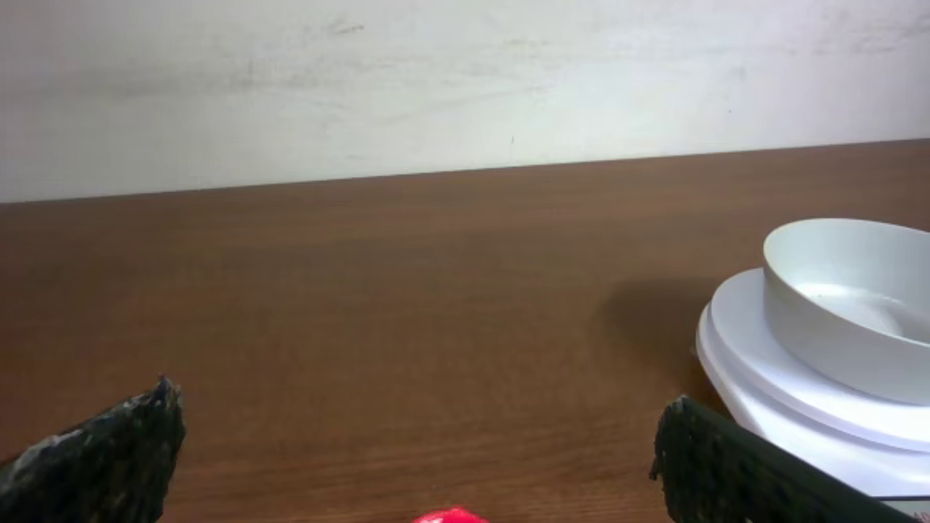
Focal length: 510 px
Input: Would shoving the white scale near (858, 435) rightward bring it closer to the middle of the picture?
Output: no
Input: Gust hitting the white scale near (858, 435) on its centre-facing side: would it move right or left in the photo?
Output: right
